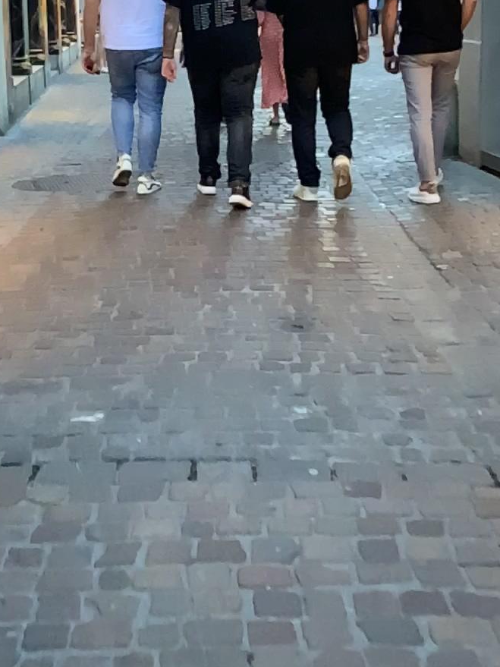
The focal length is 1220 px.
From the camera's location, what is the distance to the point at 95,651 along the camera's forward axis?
7.89 feet

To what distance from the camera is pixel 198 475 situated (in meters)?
3.31

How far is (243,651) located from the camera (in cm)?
249

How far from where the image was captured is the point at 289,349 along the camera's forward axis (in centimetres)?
447

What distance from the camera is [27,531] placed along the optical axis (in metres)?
2.89

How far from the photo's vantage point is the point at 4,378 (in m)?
4.12

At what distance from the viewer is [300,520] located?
118 inches

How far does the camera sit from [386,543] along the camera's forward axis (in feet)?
9.36

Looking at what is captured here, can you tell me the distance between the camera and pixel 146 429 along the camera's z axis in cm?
367
